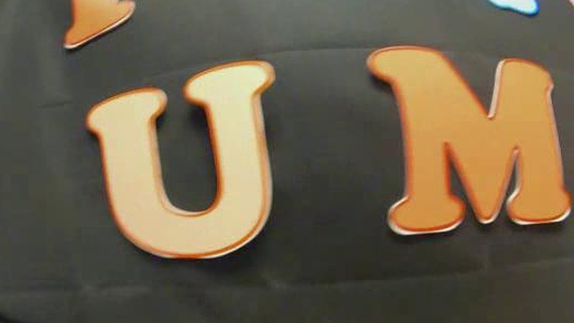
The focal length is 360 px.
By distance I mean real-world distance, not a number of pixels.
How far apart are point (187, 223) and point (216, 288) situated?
5.51 inches

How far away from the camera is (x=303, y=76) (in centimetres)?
57.5

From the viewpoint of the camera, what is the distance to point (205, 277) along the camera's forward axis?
22.14 inches

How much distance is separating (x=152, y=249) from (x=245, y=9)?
523 millimetres

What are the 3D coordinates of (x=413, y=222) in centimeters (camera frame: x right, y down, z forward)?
(21.5, 10.0, 55.8)

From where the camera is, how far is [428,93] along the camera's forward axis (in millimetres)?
565

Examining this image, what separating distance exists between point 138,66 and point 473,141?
1.985ft

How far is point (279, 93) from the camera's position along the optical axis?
573 mm

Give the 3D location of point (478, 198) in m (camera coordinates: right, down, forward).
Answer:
(0.343, 0.048, 0.558)

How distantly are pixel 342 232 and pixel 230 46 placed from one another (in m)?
0.396

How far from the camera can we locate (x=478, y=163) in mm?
559

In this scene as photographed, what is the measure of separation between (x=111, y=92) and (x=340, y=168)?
1.427ft

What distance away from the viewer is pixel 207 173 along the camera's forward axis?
57.6 cm

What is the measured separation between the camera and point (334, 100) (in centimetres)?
57.0

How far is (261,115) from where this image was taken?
22.49 inches

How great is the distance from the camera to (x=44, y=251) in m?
0.550

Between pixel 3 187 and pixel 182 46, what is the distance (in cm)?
49.7

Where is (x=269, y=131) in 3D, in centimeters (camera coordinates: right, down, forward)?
(-2.7, -5.5, 57.0)
